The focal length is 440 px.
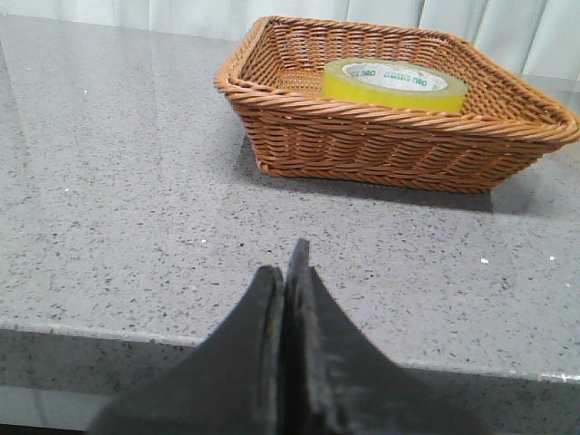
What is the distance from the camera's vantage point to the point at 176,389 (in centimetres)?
6.2

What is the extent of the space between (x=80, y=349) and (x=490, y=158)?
0.835 ft

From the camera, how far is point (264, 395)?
0.204 feet

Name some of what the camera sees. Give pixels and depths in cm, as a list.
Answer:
- brown basket [390, 149]: 28.5 cm

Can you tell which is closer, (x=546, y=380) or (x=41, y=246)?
(x=546, y=380)

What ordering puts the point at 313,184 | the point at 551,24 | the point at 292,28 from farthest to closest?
the point at 551,24 > the point at 292,28 > the point at 313,184

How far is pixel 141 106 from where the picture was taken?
0.420m

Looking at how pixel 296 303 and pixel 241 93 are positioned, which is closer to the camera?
pixel 296 303

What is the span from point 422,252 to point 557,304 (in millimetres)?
70

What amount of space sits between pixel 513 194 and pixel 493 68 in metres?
0.142

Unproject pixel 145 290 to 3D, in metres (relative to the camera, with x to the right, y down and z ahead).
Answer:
(-0.067, 0.043, 0.205)

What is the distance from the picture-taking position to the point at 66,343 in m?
0.182

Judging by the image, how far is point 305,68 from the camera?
56.1 centimetres

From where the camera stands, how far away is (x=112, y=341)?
0.181 meters

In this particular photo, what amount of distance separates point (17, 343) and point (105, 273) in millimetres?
45

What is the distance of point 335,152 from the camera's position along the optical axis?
0.293 m

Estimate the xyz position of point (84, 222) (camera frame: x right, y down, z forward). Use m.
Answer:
(-0.114, 0.014, 0.247)

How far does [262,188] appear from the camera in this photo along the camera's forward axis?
301 mm
